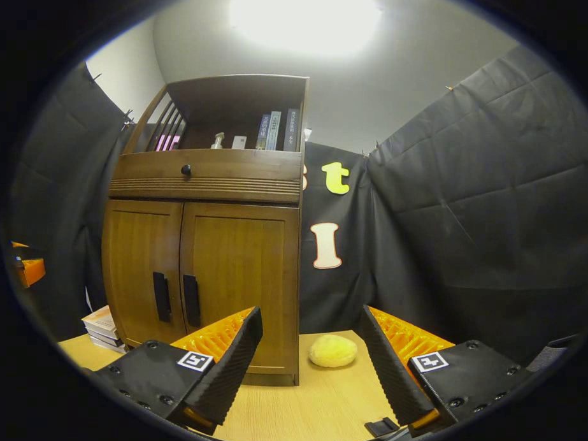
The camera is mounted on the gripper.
**Question:** Straight-line distance, the yellow sponge at (x=332, y=351) to pixel (x=225, y=144), in meters? Digits only.
**Answer:** 0.973

**Question:** The yellow sponge at (x=332, y=351) or pixel (x=313, y=308): which one is nearer the camera?
**Answer:** yellow sponge at (x=332, y=351)

**Question:** By what amount is pixel (x=225, y=144) deeper than pixel (x=207, y=298), in meters? Digits only.
**Answer:** 0.360

**Question:** How far does pixel (x=479, y=234) lie from the point of view of this shot, in meters? Digits only.
**Answer:** 0.475

**Question:** Pixel (x=475, y=263) or pixel (x=316, y=167): which one is nearer the camera?
**Answer:** pixel (x=475, y=263)

**Question:** distance camera pixel (x=362, y=374)
I need it in meters. Digits only.
**Answer:** 0.476

**Question:** Please compute the straight-line distance between pixel (x=479, y=234) and pixel (x=475, y=263). I need it in meters. Digits only.
**Answer:** 0.115

**Question:** Pixel (x=313, y=308) to pixel (x=316, y=167), how far, in meters? Digits only.
**Answer:** 1.081

